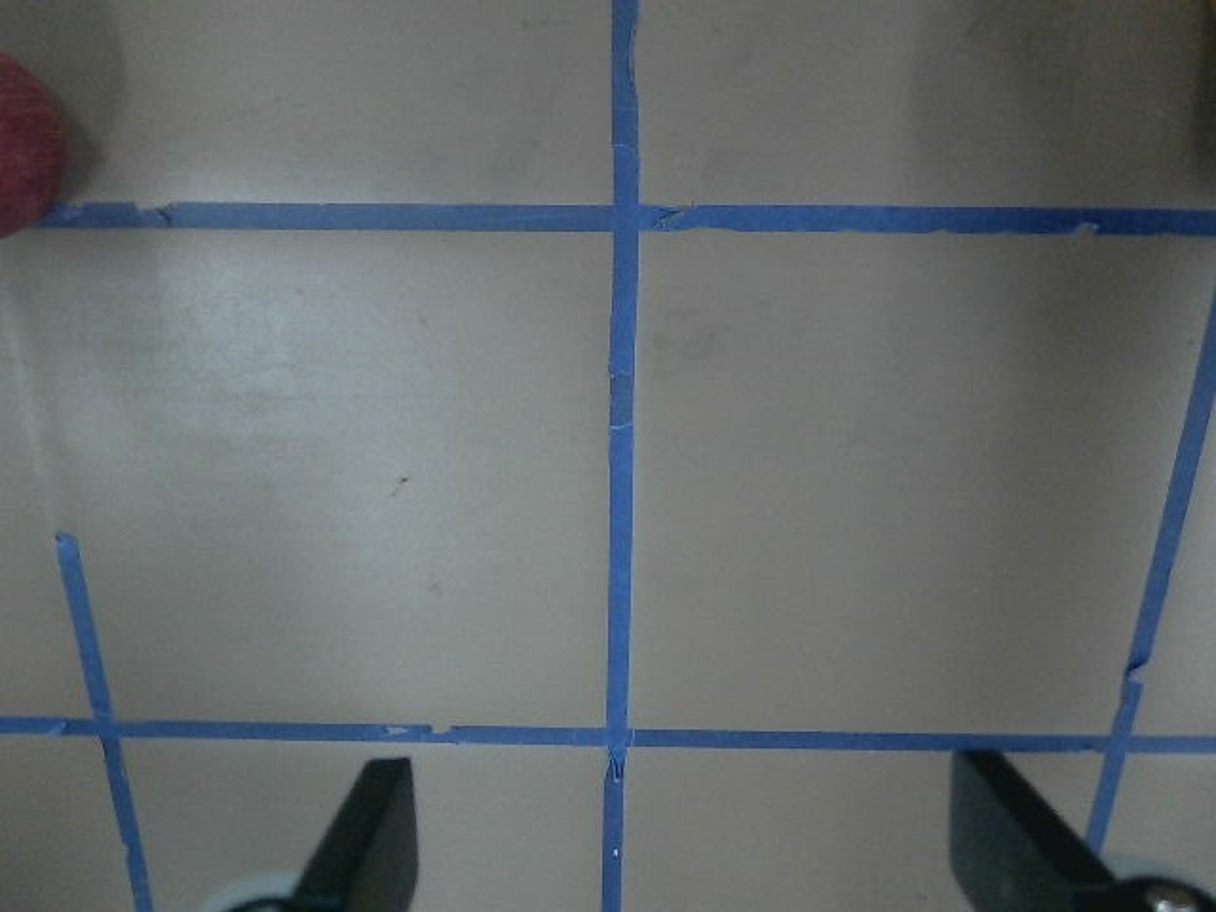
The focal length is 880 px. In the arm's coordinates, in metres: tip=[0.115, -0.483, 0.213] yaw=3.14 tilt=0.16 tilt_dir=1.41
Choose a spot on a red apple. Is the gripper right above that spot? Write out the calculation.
Red apple: pixel (31, 128)
Spot straight below the gripper: (652, 455)
Gap right in the picture: about -0.218 m
Gap up in the picture: about 0.133 m
Picture right, in the arm's axes = (cos(yaw), sin(yaw)) = (cos(3.14), sin(3.14)) = (-1.000, 0.002)
Picture up, in the arm's axes = (-sin(yaw), cos(yaw)) = (-0.002, -1.000)
Move = gap right * picture right + gap up * picture up = -0.218 * (-1.000, 0.002) + 0.133 * (-0.002, -1.000) = (0.218, -0.133) m
Target = tip + move = (0.115, -0.483) + (0.218, -0.133) = (0.333, -0.616) m
Length of the move = sqrt(0.218^2 + (-0.133)^2) = 0.255 m
Lined up (within 0.02 m)? 0.255 >= 0.02, so no
